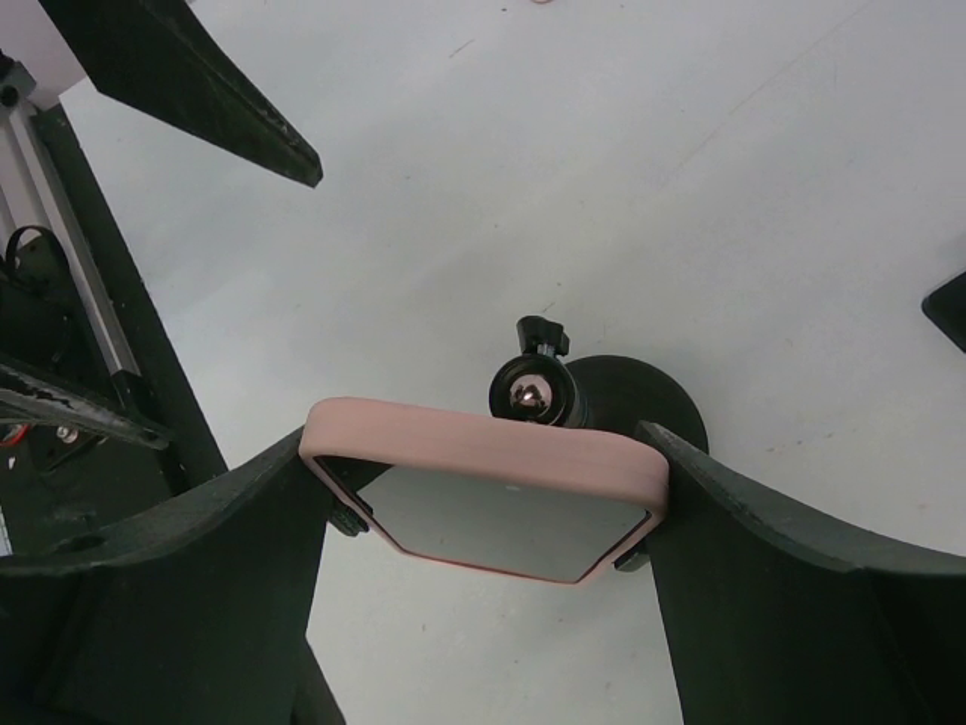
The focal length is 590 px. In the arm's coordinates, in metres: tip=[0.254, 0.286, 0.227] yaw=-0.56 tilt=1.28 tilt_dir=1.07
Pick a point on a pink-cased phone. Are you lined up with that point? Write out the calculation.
Pink-cased phone: at (480, 491)
Where the gripper would land if it went straight down: (561, 531)
Gap right in the image ≈ 0.004 m
Gap up in the image ≈ -0.020 m, ignoring height (the point only appears above the landing spot because of the viewpoint)
Image right, in the arm's axes = (cos(yaw), sin(yaw)) = (cos(-0.56), sin(-0.56)) = (0.847, -0.531)
Image up, in the arm's axes = (-sin(yaw), cos(yaw)) = (0.531, 0.847)
Move = gap right × image right + gap up × image up = 0.004 × (0.847, -0.531) + (-0.020) × (0.531, 0.847) = (-0.007, -0.019) m
New position = tip + move = (0.254, 0.286) + (-0.007, -0.019) = (0.247, 0.267) m
Length of the move = √((-0.007)² + (-0.019)²) = 0.02025 m
Lined up (within 0.02 m)? 0.02025 ≥ 0.02, so no
